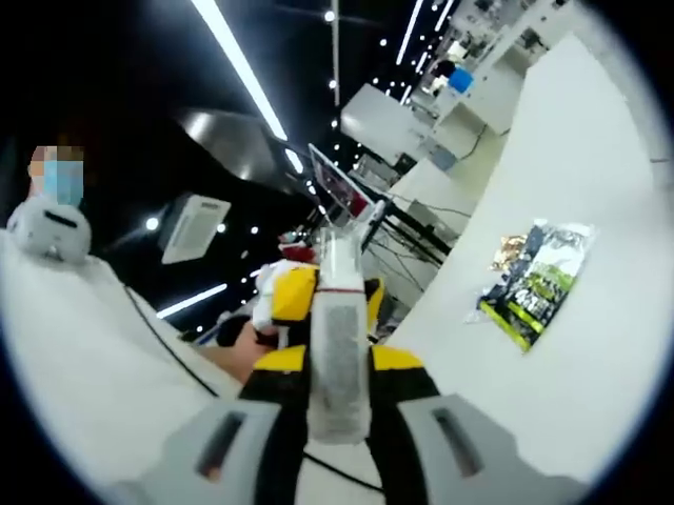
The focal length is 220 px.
how far away is the slim frosted bottle at (337, 347) from the camera in this shot
Round it. Reply in plain English. -> The z-distance from the camera to the slim frosted bottle at (337, 347) is 4 in.
Is the surface at (518, 176) more remote from the camera than the white sleeve at (339, 368)? -> Yes.
Find out if the surface at (213, 278) is farther than 70 in from the camera -> Yes.
Of the surface at (269, 82) and the surface at (414, 322), which lies nearer to the camera? Reply in plain English. -> Out of the surface at (269, 82) and the surface at (414, 322), closest to the camera is the surface at (414, 322).
the depth at the surface at (288, 384)? Round it. Reply in plain English. -> The z-distance from the camera to the surface at (288, 384) is 3 in.
camera to the surface at (404, 73) distance pls
Round it. Reply in plain English. -> The surface at (404, 73) is at a depth of 169 in.
